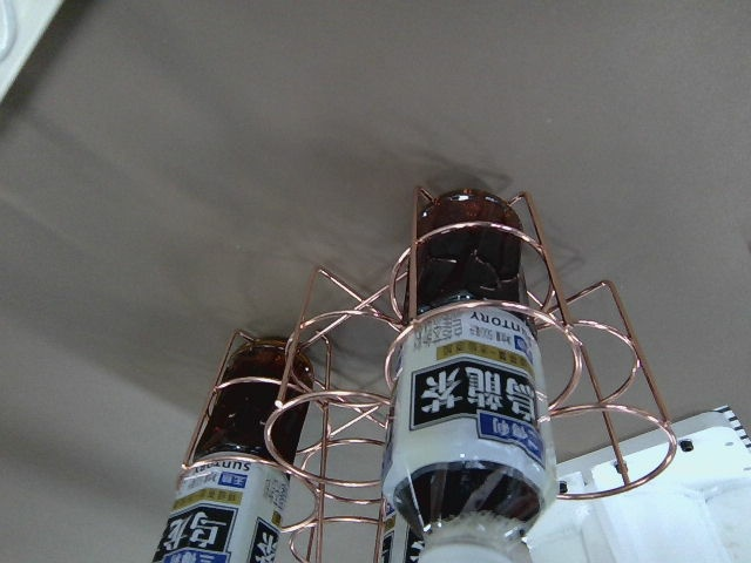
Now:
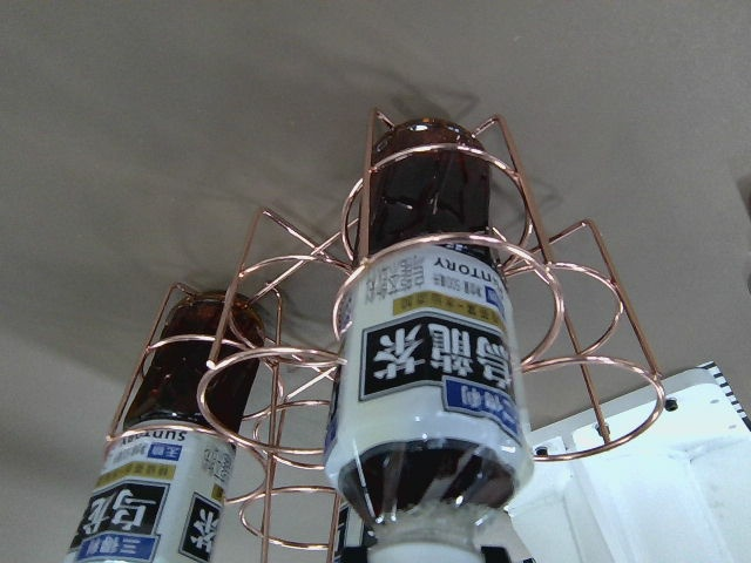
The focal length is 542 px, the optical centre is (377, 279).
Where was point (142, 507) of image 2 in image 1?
[215, 527]
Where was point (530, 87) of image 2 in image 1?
[558, 167]
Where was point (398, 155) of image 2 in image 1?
[440, 230]
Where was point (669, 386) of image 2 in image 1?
[686, 427]
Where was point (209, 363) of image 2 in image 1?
[278, 403]
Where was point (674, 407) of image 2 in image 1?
[689, 448]
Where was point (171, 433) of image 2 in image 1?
[238, 464]
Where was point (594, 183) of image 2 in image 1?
[614, 247]
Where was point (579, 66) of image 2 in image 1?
[601, 151]
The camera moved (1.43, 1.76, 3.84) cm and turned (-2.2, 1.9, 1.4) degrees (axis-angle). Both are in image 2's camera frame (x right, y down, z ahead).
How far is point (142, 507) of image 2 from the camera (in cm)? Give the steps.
In image 1: (215, 527)
Lens distortion: small
Without the rotation = (215, 527) rotated by (2.2, -1.9, -1.4) degrees = (204, 509)
Shift in x = 204 - 142 = 62 px
Pixels from centre = 204 - 377 = -173 px
Depth = (focal length · move right - pixels from centre · move ahead) / shift = (542 · 1.43 - (-173) · 3.84) / 62 = (775.06 - (-664.32)) / 62 = 1439.38 / 62 = 23.2 cm
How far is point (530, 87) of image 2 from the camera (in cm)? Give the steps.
In image 1: (558, 167)
Lens distortion: small
Without the rotation = (558, 167) rotated by (2.2, -1.9, -1.4) degrees = (537, 142)
Shift in y = 142 - 87 = 55 px
Pixels from centre = 142 - 279 = -137 px
Depth = (focal length · move down - pixels from centre · move ahead) / shift = (542 · 1.76 - (-137) · 3.84) / 55 = (953.92 - (-526.08)) / 55 = 1480 / 55 = 26.9 cm
